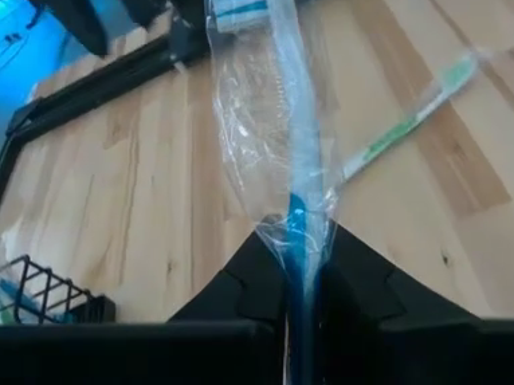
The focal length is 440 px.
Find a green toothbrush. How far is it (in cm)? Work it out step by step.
Position in the image: (452, 79)
Edges: (344, 174), (476, 59)
Span in the image = √((476 − 344)² + (174 − 59)²) = 175 px
Physical span ≈ 15.5 cm
Depth = focal length × physical span / span in the image = 440 × 15.5 / 175 = 39.0 cm
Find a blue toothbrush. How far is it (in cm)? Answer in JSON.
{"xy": [252, 3], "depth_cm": 9.1}
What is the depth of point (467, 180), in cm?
31.5
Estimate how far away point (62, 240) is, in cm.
49.2
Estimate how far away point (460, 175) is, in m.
0.32
